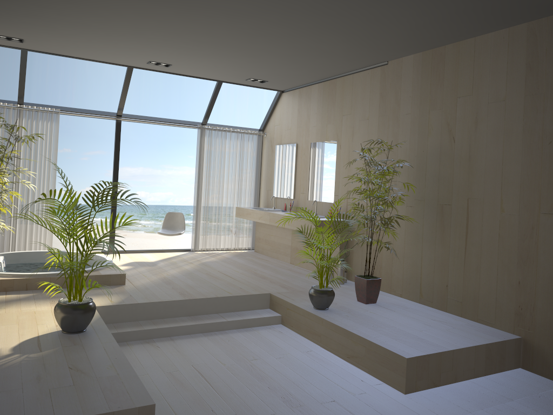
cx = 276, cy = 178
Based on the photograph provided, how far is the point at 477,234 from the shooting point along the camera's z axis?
457cm

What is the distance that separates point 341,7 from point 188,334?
10.8ft

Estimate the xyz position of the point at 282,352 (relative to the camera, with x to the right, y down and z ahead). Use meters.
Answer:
(0.05, 1.52, 4.19)

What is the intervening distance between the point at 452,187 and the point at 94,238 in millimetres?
3437

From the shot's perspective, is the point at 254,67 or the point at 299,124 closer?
the point at 254,67

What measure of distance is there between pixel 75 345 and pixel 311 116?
4.78 m

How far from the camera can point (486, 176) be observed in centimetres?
451

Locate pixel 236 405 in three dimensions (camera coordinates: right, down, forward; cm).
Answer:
(-27, 150, 316)

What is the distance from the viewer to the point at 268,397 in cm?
330

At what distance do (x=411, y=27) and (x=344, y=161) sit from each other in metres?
2.29

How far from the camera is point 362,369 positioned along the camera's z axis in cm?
388

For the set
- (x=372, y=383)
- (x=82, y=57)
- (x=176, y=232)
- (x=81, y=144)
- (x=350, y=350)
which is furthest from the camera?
(x=81, y=144)

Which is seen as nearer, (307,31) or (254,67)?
(307,31)

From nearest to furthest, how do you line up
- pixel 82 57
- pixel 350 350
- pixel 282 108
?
1. pixel 350 350
2. pixel 82 57
3. pixel 282 108

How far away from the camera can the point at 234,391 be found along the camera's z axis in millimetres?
3367

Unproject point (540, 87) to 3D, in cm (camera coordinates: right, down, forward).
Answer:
(226, -78, 410)

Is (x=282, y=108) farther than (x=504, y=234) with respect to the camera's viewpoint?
Yes

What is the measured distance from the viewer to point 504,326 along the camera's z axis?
4279mm

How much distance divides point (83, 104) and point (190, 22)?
13.3 meters

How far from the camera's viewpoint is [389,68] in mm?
5765

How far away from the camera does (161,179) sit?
17.7 m

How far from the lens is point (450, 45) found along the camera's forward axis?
196 inches

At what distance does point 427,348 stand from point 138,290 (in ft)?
9.76
